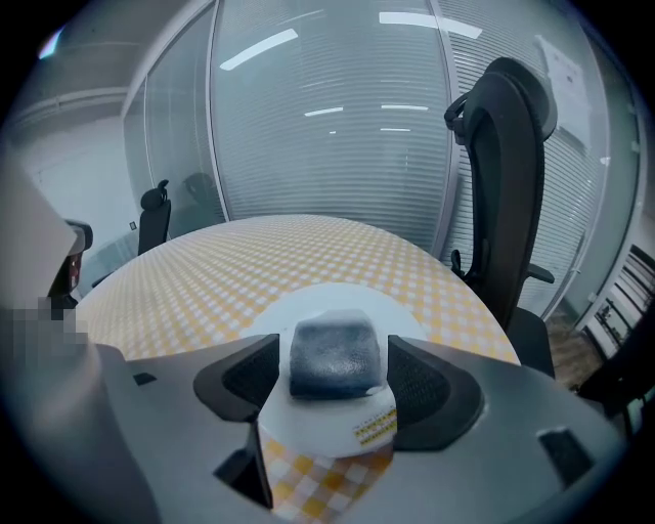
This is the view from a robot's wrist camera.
* **the spot at pixel 436,167 z distance from camera:** 17.1 inches
* **viewer distance to the spot at pixel 413,142:** 16.5 inches
* **distance the spot at pixel 345,172 to the spot at pixel 185,252:** 23.5 inches
* **the spot at pixel 185,252 z distance from camera:** 13.5 inches
* **the spot at pixel 443,174 camera depth:** 17.3 inches
* **the spot at pixel 209,238 z distance from camera:** 16.3 inches
